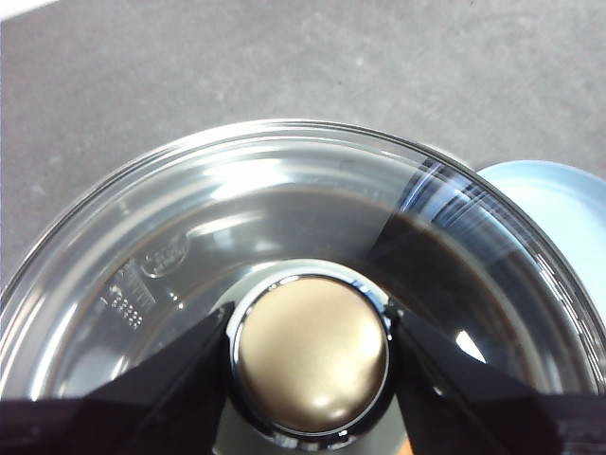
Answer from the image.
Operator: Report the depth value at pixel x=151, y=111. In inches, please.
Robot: It's about 16.3 inches away.
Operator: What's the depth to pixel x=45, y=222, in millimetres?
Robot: Pixel x=45, y=222 sits about 354 millimetres away.
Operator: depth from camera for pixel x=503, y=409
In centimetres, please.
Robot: 6.4 centimetres from the camera.
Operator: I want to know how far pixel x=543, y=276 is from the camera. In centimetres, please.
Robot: About 16.7 centimetres from the camera.
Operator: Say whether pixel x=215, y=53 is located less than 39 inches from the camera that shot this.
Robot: Yep
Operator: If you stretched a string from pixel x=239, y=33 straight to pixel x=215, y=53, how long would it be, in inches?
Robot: roughly 1.6 inches
